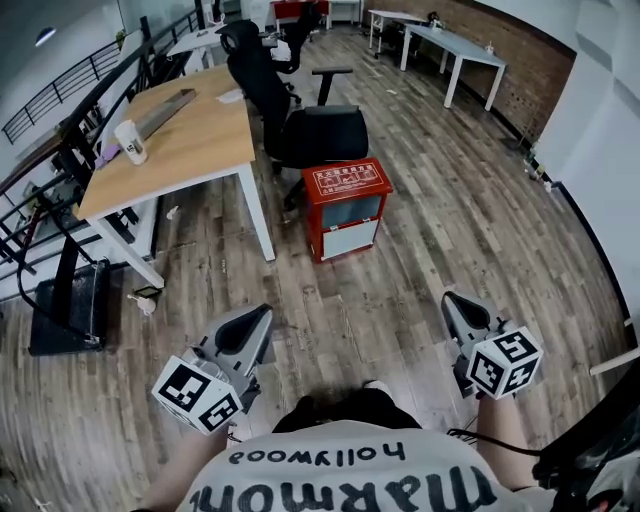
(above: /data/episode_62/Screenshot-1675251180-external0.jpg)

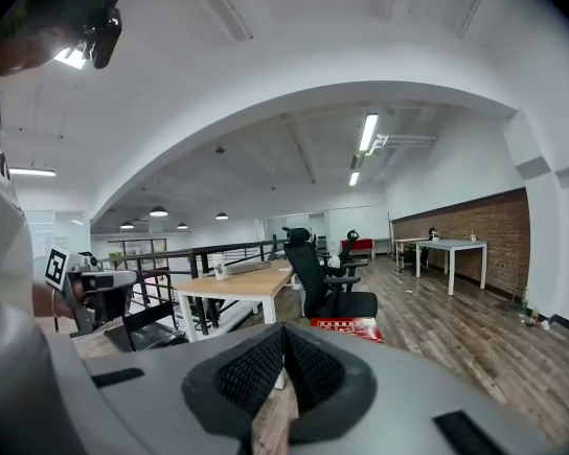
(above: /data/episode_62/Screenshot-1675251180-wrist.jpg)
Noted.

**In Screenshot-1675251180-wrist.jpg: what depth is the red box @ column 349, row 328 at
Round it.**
2 feet

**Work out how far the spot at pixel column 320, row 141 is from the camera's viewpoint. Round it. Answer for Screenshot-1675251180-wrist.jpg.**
12 feet

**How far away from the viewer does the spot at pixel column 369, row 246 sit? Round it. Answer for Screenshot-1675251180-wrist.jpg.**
18 feet

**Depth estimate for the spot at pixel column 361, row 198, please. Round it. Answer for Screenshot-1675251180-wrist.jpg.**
18 feet

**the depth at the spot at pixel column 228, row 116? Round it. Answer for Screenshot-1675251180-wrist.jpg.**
4 feet

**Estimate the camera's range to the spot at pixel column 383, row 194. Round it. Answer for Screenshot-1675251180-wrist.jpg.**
18 feet

